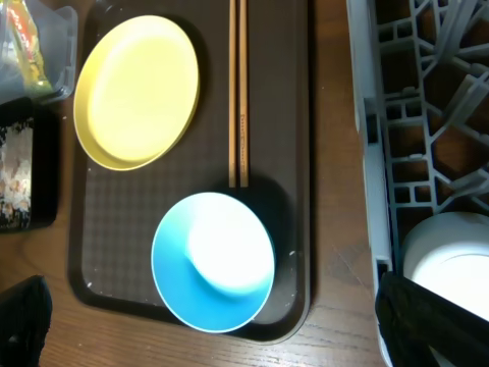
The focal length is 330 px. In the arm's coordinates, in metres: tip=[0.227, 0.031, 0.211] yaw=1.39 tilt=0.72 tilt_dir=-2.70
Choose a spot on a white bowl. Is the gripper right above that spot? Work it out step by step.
White bowl: at (470, 270)
Going straight down, the gripper lands at: (323, 254)
Error right in the image ≈ 0.085 m
Error up in the image ≈ 0.002 m
Image right, in the arm's axes = (cos(yaw), sin(yaw)) = (cos(1.39), sin(1.39)) = (0.180, 0.984)
Image up, in the arm's axes = (-sin(yaw), cos(yaw)) = (-0.984, 0.180)
Move = error right · image right + error up · image up = 0.085 · (0.180, 0.984) + 0.002 · (-0.984, 0.180) = (0.013, 0.084) m
Target = tip + move = (0.227, 0.031) + (0.013, 0.084) = (0.240, 0.115) m
Distance to move = √(0.013² + 0.084²) = 0.085 m
Lined up (within 0.02 m)? 0.085 ≥ 0.02, so no
